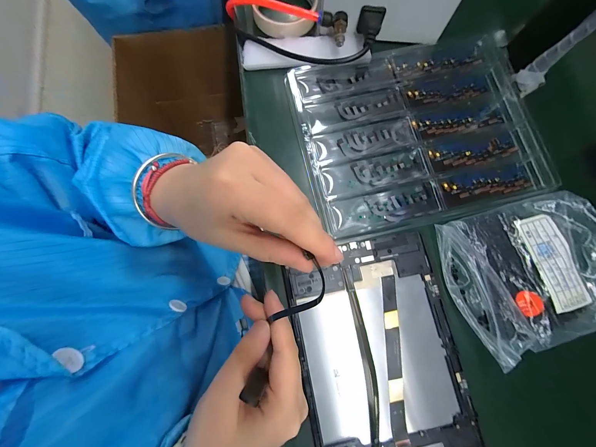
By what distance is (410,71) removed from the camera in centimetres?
34.0

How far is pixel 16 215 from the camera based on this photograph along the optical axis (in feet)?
0.609

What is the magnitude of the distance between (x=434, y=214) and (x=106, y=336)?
1.080 feet

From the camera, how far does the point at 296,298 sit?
26.2 cm

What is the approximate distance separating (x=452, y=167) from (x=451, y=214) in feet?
0.199

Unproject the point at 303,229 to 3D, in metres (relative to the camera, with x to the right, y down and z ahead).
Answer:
(0.003, 0.003, 0.136)

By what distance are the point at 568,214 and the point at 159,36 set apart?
757 millimetres

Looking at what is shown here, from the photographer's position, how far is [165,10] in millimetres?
552

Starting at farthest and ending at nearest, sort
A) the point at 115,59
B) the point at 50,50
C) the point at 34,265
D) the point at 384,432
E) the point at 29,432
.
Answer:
the point at 50,50
the point at 115,59
the point at 384,432
the point at 34,265
the point at 29,432

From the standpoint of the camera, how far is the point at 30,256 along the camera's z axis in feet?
0.569

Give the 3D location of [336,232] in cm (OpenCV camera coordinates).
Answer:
(4.1, 1.0, 27.9)

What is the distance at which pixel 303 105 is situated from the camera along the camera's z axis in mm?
316

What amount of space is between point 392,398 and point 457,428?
0.203ft

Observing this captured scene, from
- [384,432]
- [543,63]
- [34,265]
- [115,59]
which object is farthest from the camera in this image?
[115,59]

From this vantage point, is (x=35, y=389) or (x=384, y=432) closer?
(x=35, y=389)

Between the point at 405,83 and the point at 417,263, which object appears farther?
the point at 405,83

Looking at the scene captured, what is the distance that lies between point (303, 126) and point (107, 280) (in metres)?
0.247

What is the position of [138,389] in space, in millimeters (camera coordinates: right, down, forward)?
(-128, 133, 212)

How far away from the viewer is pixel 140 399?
211 millimetres

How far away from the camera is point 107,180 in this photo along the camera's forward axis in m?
0.198

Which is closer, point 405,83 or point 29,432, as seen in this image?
point 29,432

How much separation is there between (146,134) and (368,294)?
0.246 m

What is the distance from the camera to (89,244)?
0.682ft
